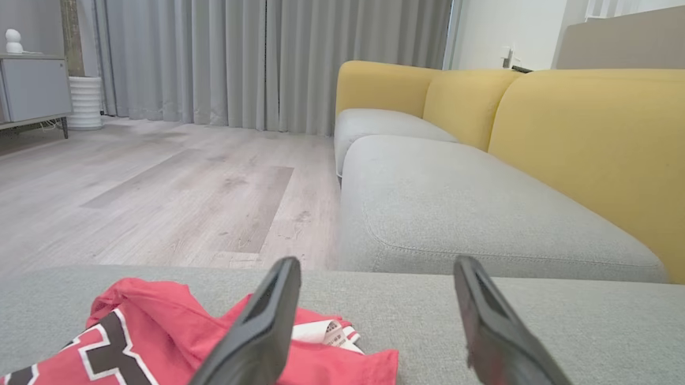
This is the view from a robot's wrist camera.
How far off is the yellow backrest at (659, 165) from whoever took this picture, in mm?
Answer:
736 mm.
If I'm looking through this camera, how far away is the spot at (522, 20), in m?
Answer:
2.062 m.
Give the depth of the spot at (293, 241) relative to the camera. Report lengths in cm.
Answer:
134.9 cm.
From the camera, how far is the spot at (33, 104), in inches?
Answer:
88.5 in.
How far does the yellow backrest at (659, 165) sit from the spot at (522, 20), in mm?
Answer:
1607 mm.
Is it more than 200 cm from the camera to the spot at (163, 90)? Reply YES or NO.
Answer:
YES.
